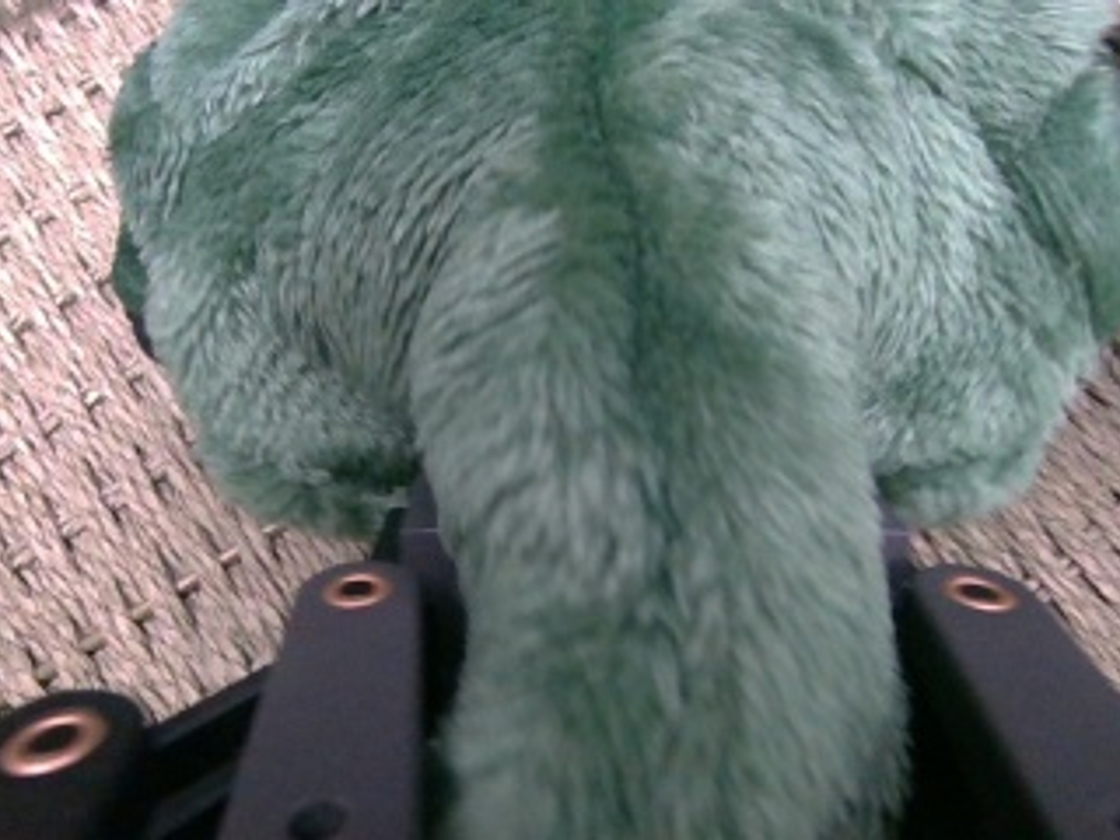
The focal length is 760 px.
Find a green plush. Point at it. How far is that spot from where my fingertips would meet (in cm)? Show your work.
Where the fingertips would meet: pixel (617, 470), depth ≈ 11.4 cm
Green plush: pixel (684, 264), depth ≈ 7.4 cm
Ahead = object depth - fingertip depth = 7.4 - 11.4 = -4.0 cm
Right of the fingertips ≈ 0.3 cm
Down from the fingertips ≈ -2.3 cm
Distance = √(ahead² + right² + down²) = √((-4.0)² + 0.3² + (-2.3)²) = 4.6 cm
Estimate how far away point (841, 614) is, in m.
0.065
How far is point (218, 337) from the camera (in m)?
0.094
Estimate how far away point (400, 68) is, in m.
0.088
